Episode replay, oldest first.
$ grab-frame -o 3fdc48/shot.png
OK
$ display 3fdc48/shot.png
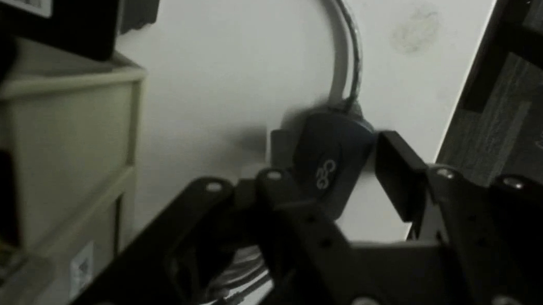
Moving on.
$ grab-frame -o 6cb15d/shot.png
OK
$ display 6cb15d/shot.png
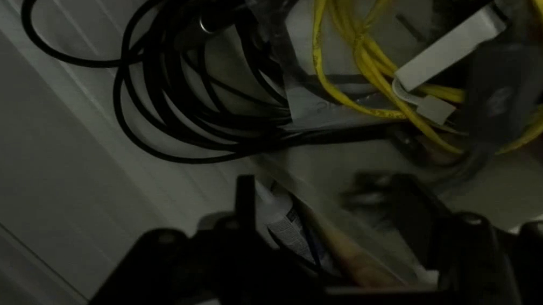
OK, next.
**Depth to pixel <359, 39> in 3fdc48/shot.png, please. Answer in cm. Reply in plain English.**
From the lens, pixel <359, 39> in 3fdc48/shot.png is about 15.0 centimeters away.

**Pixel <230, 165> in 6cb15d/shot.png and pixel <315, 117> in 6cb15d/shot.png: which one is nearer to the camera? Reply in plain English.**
Of the two, pixel <230, 165> in 6cb15d/shot.png and pixel <315, 117> in 6cb15d/shot.png, the one nearest the camera is pixel <315, 117> in 6cb15d/shot.png.

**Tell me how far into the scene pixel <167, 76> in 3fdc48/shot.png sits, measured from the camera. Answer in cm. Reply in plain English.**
Pixel <167, 76> in 3fdc48/shot.png sits 17.3 centimeters from the camera.

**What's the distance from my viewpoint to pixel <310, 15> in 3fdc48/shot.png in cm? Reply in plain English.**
The camera sees pixel <310, 15> in 3fdc48/shot.png at a depth of 15.2 centimeters.

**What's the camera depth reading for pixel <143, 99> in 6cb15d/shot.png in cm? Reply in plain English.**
The camera is separated from pixel <143, 99> in 6cb15d/shot.png by 36.9 centimeters.

